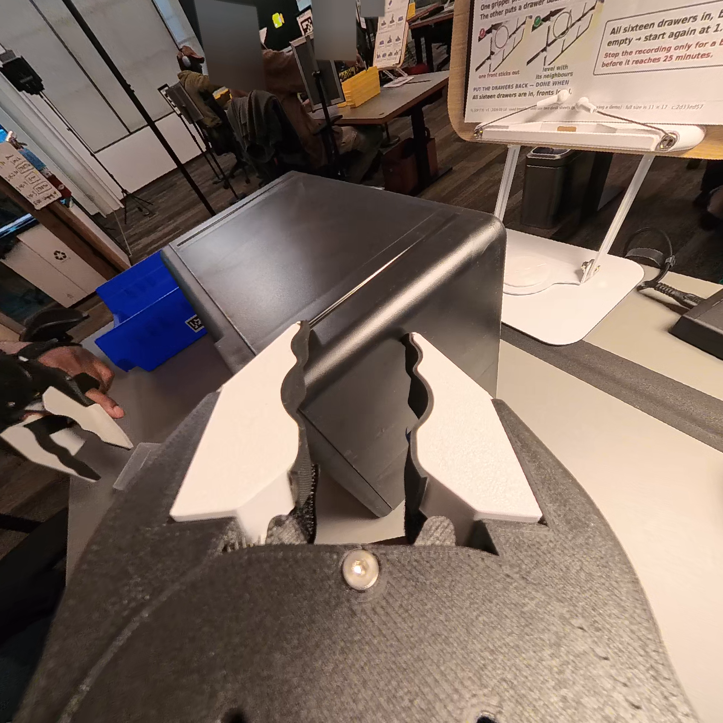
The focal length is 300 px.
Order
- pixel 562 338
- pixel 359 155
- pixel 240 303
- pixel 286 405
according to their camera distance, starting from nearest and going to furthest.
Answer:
pixel 286 405
pixel 240 303
pixel 562 338
pixel 359 155

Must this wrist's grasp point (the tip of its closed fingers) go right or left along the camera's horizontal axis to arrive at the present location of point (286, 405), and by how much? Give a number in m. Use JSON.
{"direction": "left", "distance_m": 0.022}

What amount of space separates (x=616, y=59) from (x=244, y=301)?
370 millimetres

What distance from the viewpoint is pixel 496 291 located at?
0.191 meters

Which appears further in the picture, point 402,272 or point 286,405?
point 402,272

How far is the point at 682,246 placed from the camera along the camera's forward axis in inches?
55.20

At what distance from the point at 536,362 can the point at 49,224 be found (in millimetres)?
3176

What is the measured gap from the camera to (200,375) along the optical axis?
0.502 meters

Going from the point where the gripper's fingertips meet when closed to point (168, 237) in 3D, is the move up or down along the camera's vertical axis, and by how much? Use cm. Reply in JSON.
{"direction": "up", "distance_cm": 153.9}

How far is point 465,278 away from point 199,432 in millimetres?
144

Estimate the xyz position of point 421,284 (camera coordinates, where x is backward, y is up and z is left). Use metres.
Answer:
(-0.151, 0.039, -0.030)

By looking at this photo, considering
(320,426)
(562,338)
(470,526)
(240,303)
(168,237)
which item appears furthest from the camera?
(168,237)

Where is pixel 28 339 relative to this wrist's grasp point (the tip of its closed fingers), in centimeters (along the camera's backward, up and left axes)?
(-43.5, 2.9, 64.4)

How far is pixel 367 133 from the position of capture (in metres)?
2.231

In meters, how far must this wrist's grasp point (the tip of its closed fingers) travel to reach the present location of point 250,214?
0.197

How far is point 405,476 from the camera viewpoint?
0.081 metres

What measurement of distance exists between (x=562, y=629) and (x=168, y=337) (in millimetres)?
616

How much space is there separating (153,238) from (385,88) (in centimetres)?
331.1

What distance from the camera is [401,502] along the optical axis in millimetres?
294

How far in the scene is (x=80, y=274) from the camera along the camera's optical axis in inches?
123.09

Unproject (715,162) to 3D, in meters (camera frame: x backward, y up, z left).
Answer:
(-1.370, 0.899, -1.597)

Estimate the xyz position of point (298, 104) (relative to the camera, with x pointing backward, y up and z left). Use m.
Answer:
(-1.975, 1.673, 0.413)

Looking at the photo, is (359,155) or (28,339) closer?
(28,339)

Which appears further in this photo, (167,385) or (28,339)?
(28,339)

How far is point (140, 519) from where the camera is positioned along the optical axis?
60mm

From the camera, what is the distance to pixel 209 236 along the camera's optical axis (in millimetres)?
270

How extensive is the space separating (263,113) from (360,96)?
39.90 inches
